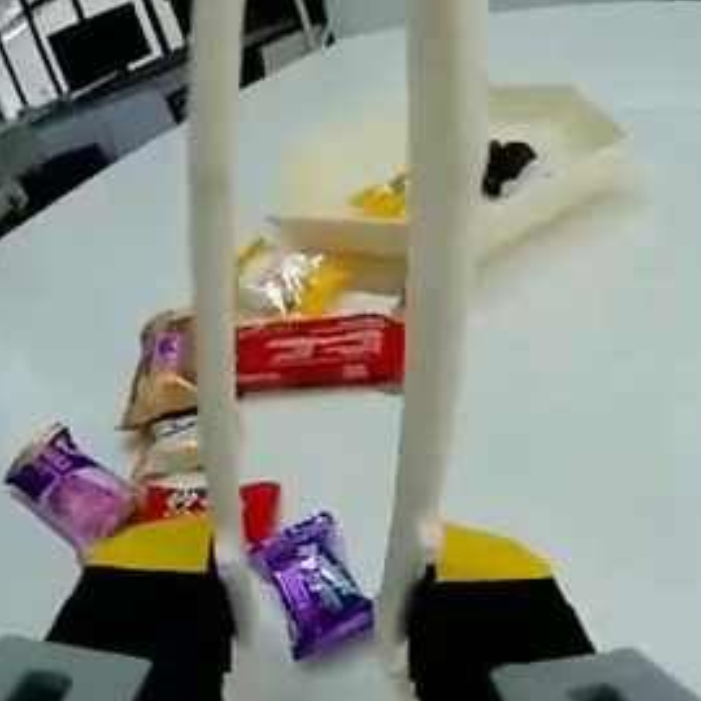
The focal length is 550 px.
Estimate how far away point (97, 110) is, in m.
2.282
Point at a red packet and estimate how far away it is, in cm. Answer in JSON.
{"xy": [341, 349], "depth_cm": 20.6}
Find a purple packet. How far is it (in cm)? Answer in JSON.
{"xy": [328, 611], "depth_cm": 12.1}
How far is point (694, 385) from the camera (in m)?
0.147
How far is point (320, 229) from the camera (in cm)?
26.3
